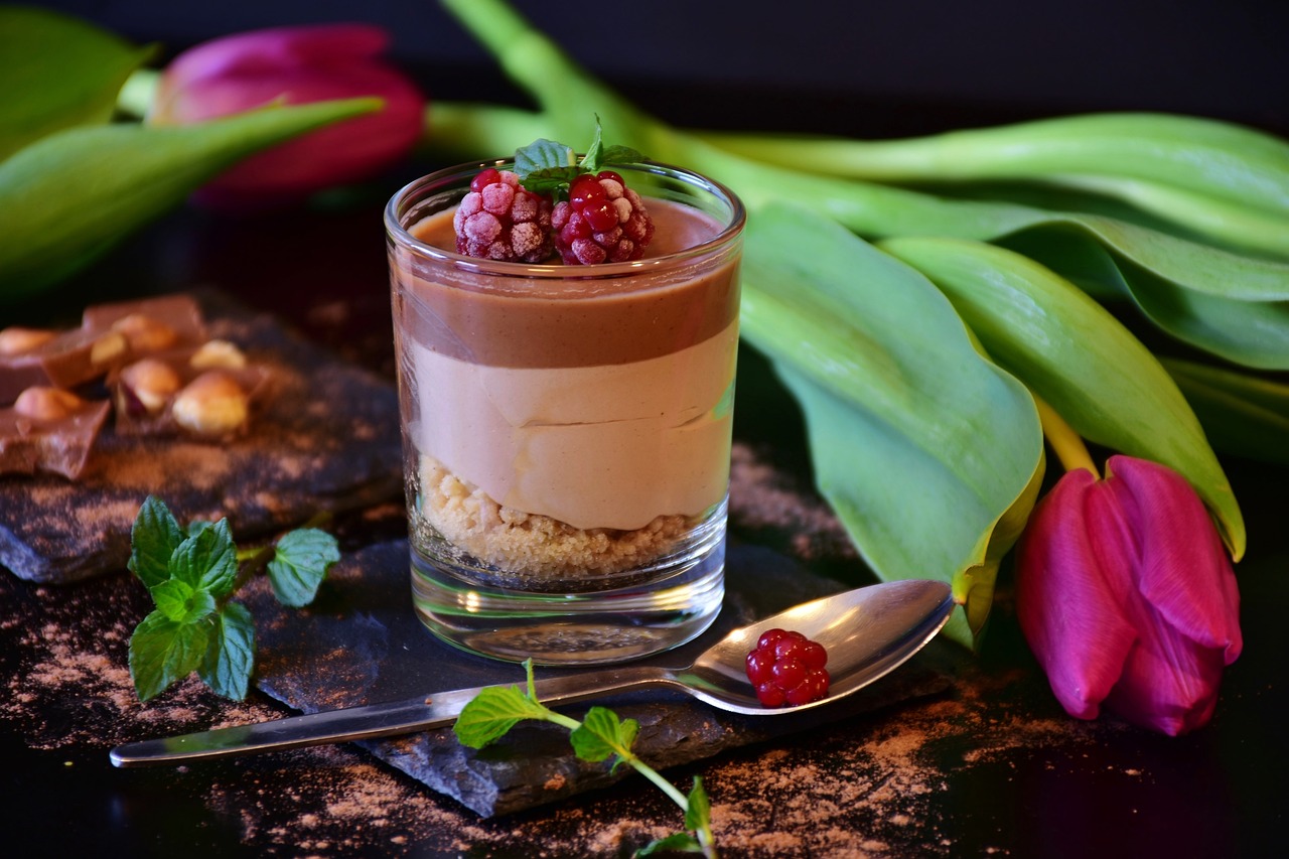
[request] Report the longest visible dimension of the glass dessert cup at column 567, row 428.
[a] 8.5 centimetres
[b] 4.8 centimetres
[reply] a
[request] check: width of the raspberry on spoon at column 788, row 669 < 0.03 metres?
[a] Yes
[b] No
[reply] a
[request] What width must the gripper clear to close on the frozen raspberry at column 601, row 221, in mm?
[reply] 17 millimetres
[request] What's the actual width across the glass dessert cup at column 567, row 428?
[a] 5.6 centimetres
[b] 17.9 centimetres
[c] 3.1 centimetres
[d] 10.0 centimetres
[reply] a
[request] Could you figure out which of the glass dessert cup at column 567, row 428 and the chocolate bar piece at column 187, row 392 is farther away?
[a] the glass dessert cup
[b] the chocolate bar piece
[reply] b
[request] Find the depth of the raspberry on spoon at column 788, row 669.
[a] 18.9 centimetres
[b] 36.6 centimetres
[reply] b
